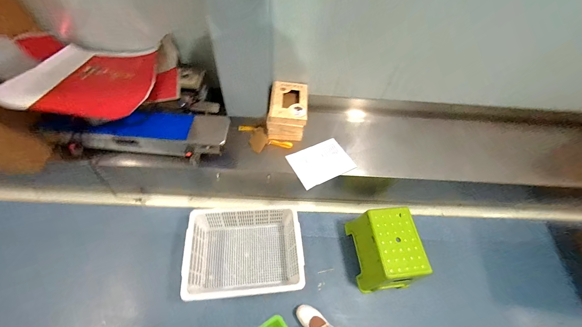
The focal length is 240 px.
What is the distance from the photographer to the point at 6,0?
2.812 feet

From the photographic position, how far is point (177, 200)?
4.567 feet

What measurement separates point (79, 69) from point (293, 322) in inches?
54.59

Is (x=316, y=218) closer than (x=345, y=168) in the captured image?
No

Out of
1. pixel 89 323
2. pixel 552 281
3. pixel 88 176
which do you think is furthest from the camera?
pixel 552 281

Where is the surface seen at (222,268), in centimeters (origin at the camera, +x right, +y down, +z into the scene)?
(-33.9, 52.5, 121.5)

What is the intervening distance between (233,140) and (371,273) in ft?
3.078

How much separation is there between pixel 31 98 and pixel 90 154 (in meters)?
0.337

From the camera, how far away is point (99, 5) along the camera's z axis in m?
0.986

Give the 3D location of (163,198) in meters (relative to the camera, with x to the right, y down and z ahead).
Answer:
(-0.716, 0.196, 1.372)

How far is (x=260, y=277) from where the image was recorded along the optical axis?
1.228 m

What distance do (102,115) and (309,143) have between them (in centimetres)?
104.7

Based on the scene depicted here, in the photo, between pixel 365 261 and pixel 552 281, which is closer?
pixel 365 261

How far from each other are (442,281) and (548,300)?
0.718 m

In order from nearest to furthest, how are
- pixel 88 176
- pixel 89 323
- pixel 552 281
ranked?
pixel 89 323 < pixel 88 176 < pixel 552 281

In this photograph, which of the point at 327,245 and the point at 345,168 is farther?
the point at 327,245

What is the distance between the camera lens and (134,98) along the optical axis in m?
1.063

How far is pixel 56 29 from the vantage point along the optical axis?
3.223 ft

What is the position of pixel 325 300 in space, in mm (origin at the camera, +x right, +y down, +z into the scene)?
(170, 672, 1194)

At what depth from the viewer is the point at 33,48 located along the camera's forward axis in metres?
0.932

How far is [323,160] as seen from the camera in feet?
3.889

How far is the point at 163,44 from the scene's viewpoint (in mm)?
1031

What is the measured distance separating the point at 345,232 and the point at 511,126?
3.371 feet
